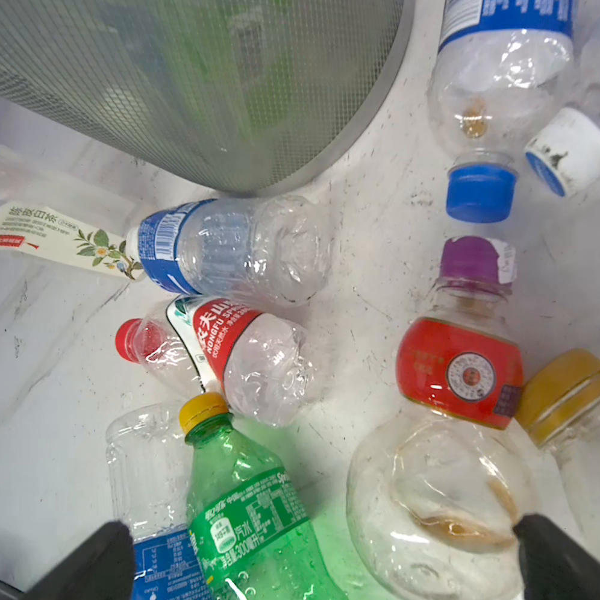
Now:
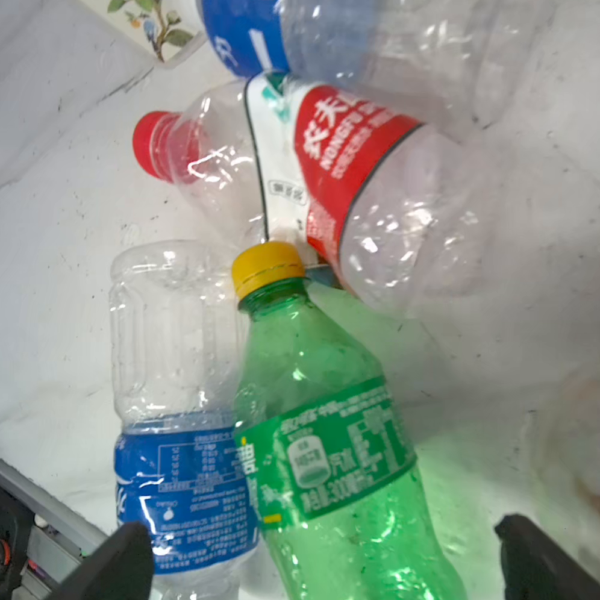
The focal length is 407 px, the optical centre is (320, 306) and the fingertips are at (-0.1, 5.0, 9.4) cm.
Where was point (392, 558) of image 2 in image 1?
[285, 592]
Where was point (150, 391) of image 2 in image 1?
[135, 513]
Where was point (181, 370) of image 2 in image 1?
[155, 494]
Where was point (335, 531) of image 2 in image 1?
[243, 578]
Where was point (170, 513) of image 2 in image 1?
[154, 596]
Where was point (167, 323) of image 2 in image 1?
[143, 464]
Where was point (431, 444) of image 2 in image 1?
[329, 509]
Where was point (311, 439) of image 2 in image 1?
[223, 520]
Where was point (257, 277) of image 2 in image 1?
[193, 420]
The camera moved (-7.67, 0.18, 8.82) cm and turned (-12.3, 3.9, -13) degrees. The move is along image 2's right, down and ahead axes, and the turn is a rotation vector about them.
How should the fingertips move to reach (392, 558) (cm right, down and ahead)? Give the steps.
Match in image 1: (285, 592)
Lens distortion: small
Corrected for the turn = (285, 592) rotated by (12.3, -3.9, 13) degrees = (214, 464)
Parallax in x = 214 - 392 = -178 px
Pixels from centre = 214 - 320 = -106 px
Depth = (focal length * move right - pixels from centre * move ahead) / parallax = (407 * (-7.67) - (-106) * 8.82) / (-178) = (-3121.69 - (-934.92)) / (-178) = -2186.77 / (-178) = 12.3 cm
Right of the camera: about 2.2 cm
Down from the camera: about 7.2 cm
From the fingertips = (right, down, depth) - fingertips = (2.2, 7.2, 12.3) - (-0.1, 5.0, 9.4) = (2.3, 2.2, 2.9) cm
Between the fingers? no
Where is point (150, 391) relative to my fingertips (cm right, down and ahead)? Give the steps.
Match in image 1: (135, 513)
Lens distortion: small
Corrected for the turn = (135, 513) rotated by (12.3, -3.9, 13) degrees = (84, 372)
Parallax in x = 84 - 150 = -66 px
Pixels from centre = 84 - 320 = -236 px
Depth = (focal length * move right - pixels from centre * move ahead) / parallax = (407 * (-7.67) - (-236) * 8.82) / (-66) = (-3121.69 - (-2081.52)) / (-66) = -1040.17 / (-66) = 15.8 cm
Right of the camera: about -6.6 cm
Down from the camera: about 3.1 cm
From the fingertips = (right, down, depth) - fingertips = (-6.6, 3.1, 15.8) - (-0.1, 5.0, 9.4) = (-6.5, -1.9, 6.4) cm
Between the fingers? no
